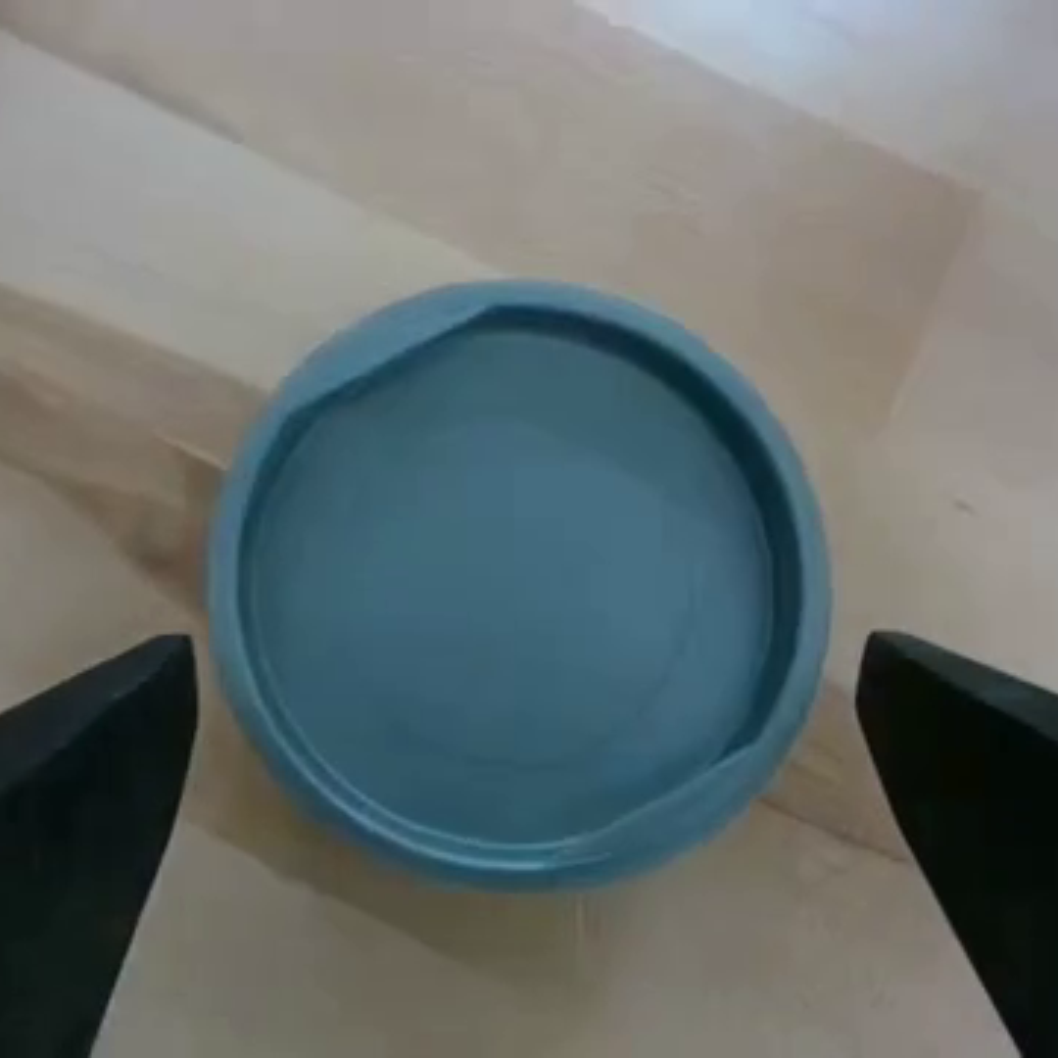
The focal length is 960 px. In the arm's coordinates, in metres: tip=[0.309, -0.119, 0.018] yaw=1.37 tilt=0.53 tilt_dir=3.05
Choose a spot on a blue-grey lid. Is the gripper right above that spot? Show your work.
Blue-grey lid: at (515, 568)
Where the gripper would land: (552, 686)
Error right in the picture ~ -0.004 m
Error up in the picture ~ 0.014 m
Picture right, in the arm's axes = (cos(yaw), sin(yaw)) = (cos(1.37), sin(1.37)) = (0.199, 0.980)
Picture up, in the arm's axes = (-sin(yaw), cos(yaw)) = (-0.980, 0.199)
Move = error right * picture right + error up * picture up = -0.004 * (0.199, 0.980) + 0.014 * (-0.980, 0.199) = (-0.015, -0.001) m
Target = tip + move = (0.309, -0.119) + (-0.015, -0.001) = (0.294, -0.120) m
Distance to move = sqrt((-0.015)**2 + (-0.001)**2) = 0.015 m
Lined up (within 0.02 m)? 0.015 < 0.02, so yes
